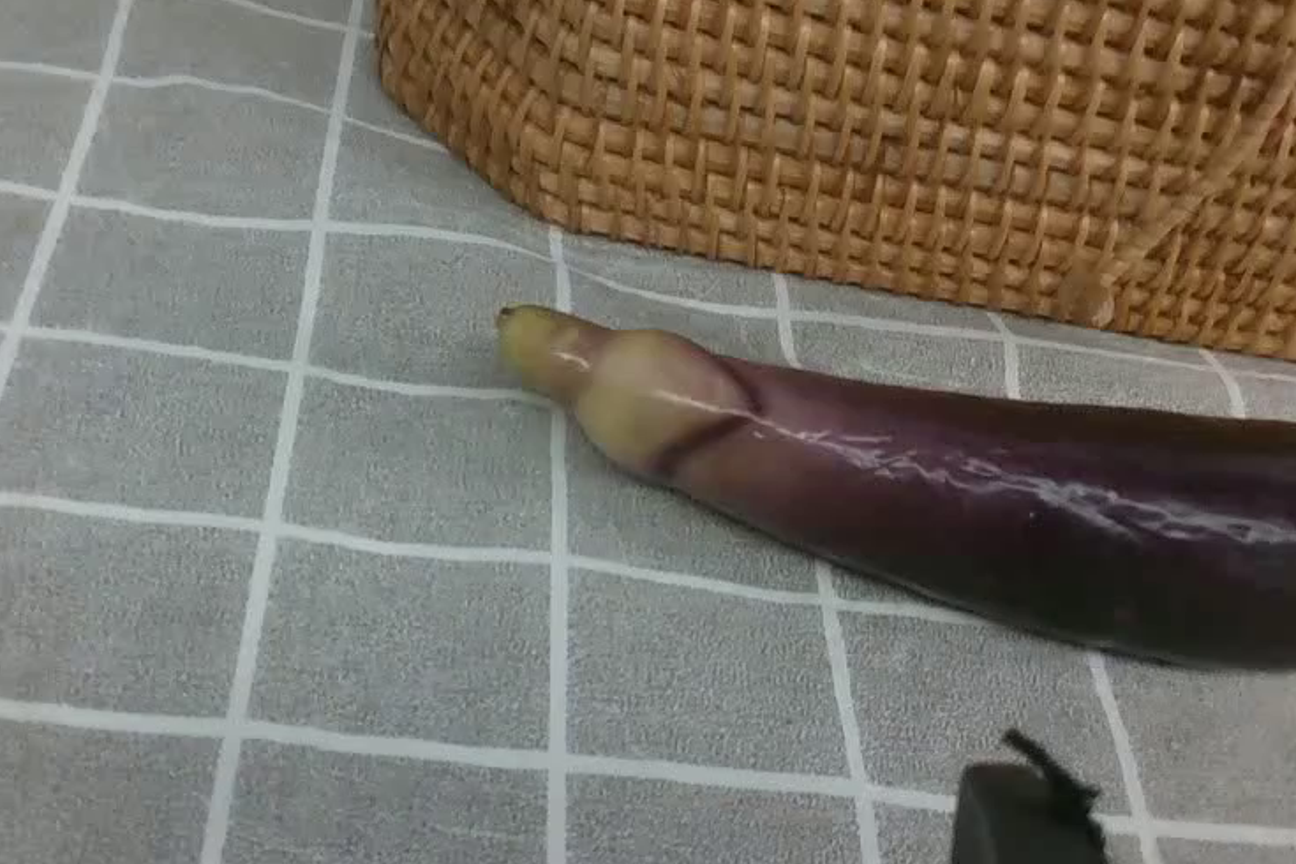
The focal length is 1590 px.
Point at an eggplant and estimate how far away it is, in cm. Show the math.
Position in the image: (1035, 510)
Opposite edges: (955, 608), (988, 397)
Apparent size = sqrt((988 - 955)^2 + (608 - 397)^2) = 214 px
Actual size ≈ 3.7 cm
Distance = focal length * actual size / apparent size = 1590 * 3.7 / 214 = 27.5 cm
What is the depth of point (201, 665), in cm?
24.8
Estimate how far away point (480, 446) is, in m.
0.30
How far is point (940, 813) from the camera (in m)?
0.26
